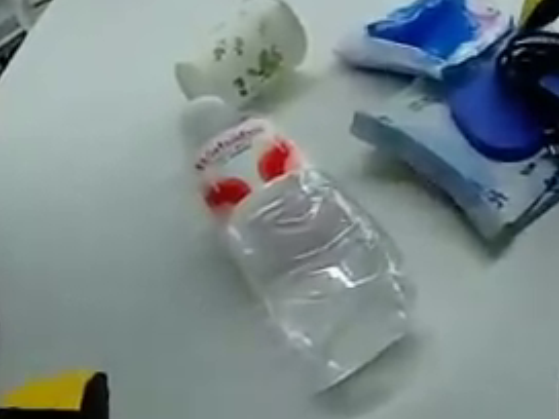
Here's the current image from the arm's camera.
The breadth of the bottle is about 5.0 centimetres.
